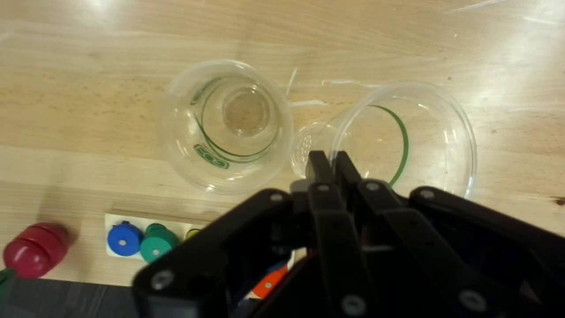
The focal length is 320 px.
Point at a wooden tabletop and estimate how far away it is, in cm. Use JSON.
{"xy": [375, 35], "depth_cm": 30.9}
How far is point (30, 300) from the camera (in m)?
1.174
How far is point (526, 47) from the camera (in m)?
0.303
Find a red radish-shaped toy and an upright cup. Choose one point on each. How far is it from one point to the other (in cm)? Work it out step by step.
Red radish-shaped toy: at (40, 248), depth ≈ 34.0 cm
Upright cup: at (227, 128), depth ≈ 33.6 cm
Offset in the image plane ≈ 23.3 cm
Depth offset = 34.0 − 33.6 = 0.4 cm
Straight-line distance = √(offset in the image plane² + depth offset²) = √(23.3² + 0.4²) = 23.3 cm
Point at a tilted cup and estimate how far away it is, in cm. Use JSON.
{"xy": [393, 136], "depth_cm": 34.4}
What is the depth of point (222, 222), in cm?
10.4
